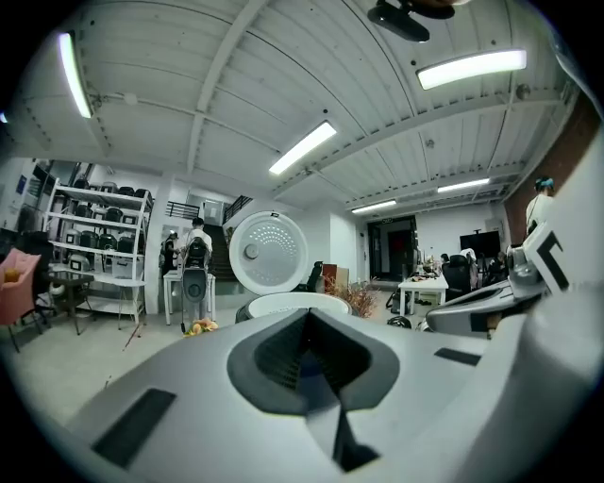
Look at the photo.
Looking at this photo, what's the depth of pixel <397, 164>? 227.2 centimetres
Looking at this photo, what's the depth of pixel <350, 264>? 418.0 centimetres
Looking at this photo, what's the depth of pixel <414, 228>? 415.8 centimetres
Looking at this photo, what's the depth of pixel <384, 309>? 264.0 centimetres
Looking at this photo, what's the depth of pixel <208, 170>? 248.6 centimetres
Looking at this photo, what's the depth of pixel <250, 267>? 39.2 centimetres
